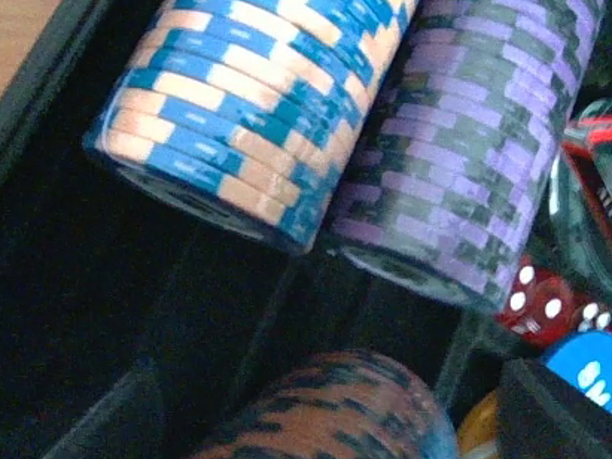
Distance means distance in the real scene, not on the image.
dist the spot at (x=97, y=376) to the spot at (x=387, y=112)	7.2 centimeters.
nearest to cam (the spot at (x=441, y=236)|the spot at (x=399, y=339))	The spot at (x=441, y=236).
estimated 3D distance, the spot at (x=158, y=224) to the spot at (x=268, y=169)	4.1 centimeters.
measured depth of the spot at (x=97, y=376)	11.0 centimeters.
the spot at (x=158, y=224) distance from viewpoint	11.4 centimeters.
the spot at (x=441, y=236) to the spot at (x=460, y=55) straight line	3.4 centimeters.
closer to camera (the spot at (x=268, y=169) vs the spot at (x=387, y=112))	The spot at (x=268, y=169).
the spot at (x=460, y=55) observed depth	10.4 centimeters.
